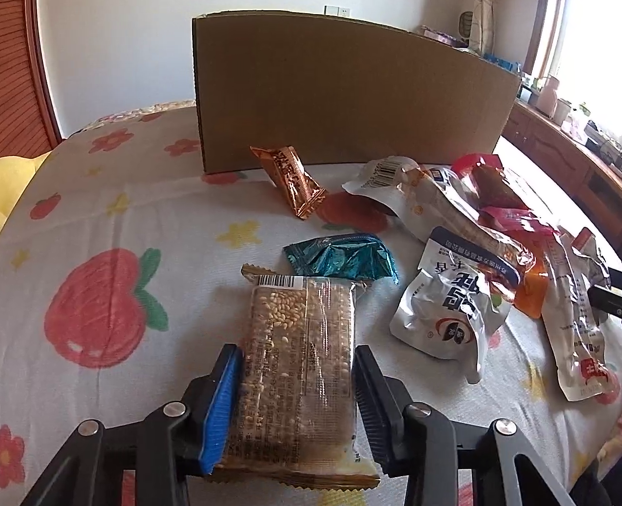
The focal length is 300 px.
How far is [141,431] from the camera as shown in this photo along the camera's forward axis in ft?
0.191

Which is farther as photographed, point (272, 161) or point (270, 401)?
point (272, 161)

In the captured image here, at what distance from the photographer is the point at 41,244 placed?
0.146 meters

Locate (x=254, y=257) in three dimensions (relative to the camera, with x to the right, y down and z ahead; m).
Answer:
(-0.029, 0.002, 0.157)

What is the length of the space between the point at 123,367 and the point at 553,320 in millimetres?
235

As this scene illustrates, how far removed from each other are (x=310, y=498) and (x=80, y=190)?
0.830ft

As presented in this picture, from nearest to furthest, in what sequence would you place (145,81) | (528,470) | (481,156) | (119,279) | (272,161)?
(528,470) < (119,279) < (272,161) < (481,156) < (145,81)

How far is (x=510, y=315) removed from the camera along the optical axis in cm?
14.9

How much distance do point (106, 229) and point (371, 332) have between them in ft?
0.546

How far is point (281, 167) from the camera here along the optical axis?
17.8cm

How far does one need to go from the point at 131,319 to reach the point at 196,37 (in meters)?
0.151

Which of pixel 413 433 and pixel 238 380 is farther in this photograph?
pixel 238 380

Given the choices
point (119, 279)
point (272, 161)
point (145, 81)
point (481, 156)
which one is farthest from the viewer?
point (145, 81)

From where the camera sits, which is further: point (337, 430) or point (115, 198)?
point (115, 198)

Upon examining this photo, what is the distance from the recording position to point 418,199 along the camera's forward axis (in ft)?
0.586

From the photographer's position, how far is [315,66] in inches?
6.38

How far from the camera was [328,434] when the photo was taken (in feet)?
0.285

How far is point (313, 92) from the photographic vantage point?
17.6cm

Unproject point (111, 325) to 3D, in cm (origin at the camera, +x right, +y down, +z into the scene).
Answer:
(-9.3, 3.2, 11.8)

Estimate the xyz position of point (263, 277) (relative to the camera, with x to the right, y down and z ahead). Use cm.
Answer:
(-2.0, 1.0, 13.0)

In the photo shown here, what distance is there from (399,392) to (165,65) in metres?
1.578

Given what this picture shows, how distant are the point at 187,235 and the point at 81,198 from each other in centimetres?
11.0

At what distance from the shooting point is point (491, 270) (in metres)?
0.150
